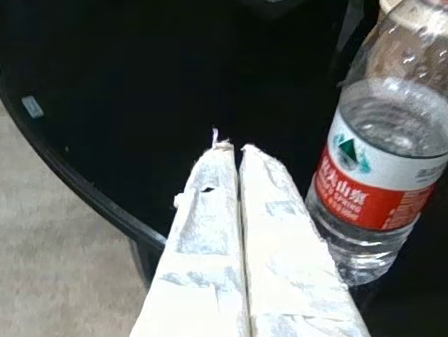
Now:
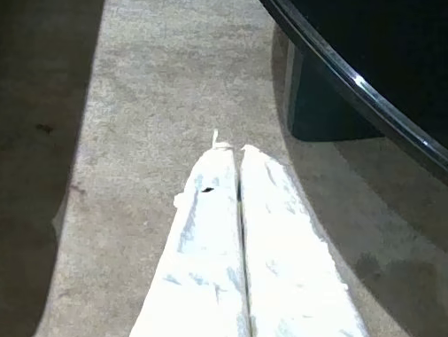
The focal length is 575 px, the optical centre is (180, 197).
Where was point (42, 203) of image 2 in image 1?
out of view
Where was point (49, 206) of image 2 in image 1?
out of view
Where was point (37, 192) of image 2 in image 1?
out of view
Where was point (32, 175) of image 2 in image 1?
out of view
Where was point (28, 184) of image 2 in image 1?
out of view
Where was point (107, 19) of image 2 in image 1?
out of view
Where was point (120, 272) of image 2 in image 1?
out of view
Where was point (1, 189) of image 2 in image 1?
out of view
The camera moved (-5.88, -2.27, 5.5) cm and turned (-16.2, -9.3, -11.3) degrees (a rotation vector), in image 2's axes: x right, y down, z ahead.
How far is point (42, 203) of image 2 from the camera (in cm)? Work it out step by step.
Same point in image 1: out of view, so can't triangulate
Depth ≈ 75.4 cm
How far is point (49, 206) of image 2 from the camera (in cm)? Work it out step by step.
Same point in image 1: out of view, so can't triangulate
Depth ≈ 75.3 cm
